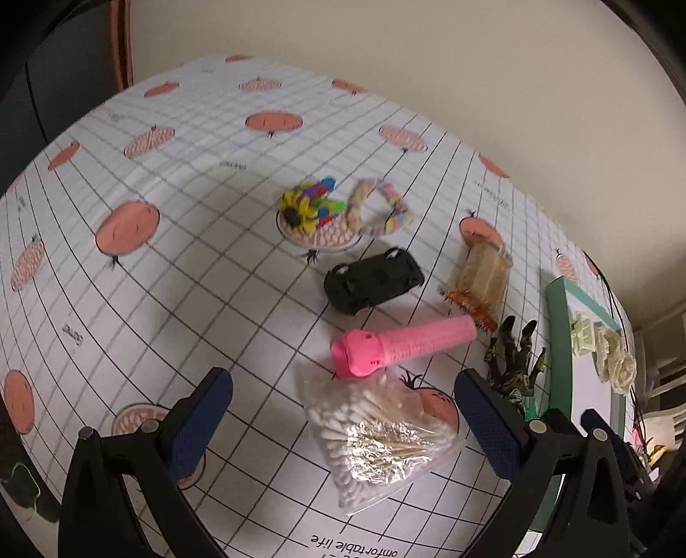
<question>Say how far the pink tube at [403, 344] is from the black toy car at [373, 281].</question>
<answer>roughly 4.6 cm</answer>
<question>Say how far the toothpick pack at [478, 279] is from the spot at [547, 175].</question>
<answer>roughly 34.9 cm</answer>
<question>Say how far the spot at [464, 204] is from the spot at [242, 456].</question>
<answer>roughly 33.1 cm</answer>
